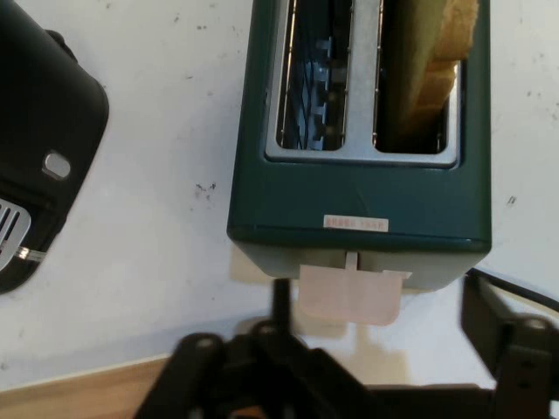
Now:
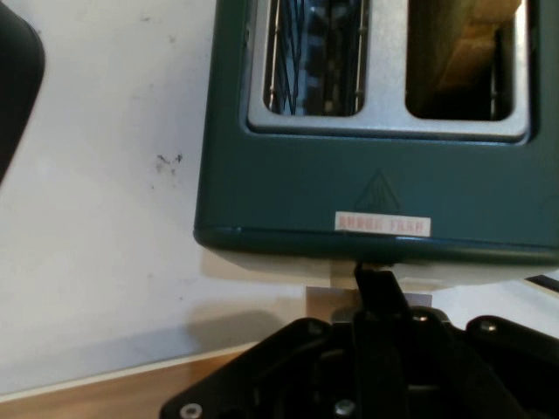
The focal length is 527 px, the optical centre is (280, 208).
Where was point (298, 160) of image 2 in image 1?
[299, 180]
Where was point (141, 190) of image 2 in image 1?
[182, 212]
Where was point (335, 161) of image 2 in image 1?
[324, 181]
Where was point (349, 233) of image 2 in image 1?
[333, 229]
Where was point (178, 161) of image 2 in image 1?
[212, 189]
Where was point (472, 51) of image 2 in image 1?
[422, 106]
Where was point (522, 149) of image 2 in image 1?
[453, 172]
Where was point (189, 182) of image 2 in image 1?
[221, 206]
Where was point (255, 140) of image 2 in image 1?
[270, 166]
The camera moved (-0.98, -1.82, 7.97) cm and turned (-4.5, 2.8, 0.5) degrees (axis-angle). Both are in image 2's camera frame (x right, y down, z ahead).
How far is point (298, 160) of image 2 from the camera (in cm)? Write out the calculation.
Same point in image 1: (299, 180)
Lens distortion: small
Corrected for the turn = (299, 180) rotated by (4.5, -2.8, -0.5) degrees = (273, 138)
Shift in x = 273 - 298 = -25 px
Pixels from centre = 273 - 280 = -7 px
Depth = (focal length * move right - pixels from centre * move ahead) / shift = (527 * (-0.98) - (-7) * 7.97) / (-25) = (-516.46 - (-55.79)) / (-25) = -460.67 / (-25) = 18.4 cm
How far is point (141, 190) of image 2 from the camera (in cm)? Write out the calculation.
Same point in image 1: (182, 212)
Lens distortion: small
Corrected for the turn = (182, 212) rotated by (4.5, -2.8, -0.5) degrees = (155, 171)
Shift in y = 171 - 190 = -19 px
Pixels from centre = 171 - 208 = -37 px
Depth = (focal length * move down - pixels from centre * move ahead) / shift = (527 * (-1.82) - (-37) * 7.97) / (-19) = (-959.14 - (-294.89)) / (-19) = -664.25 / (-19) = 35.0 cm
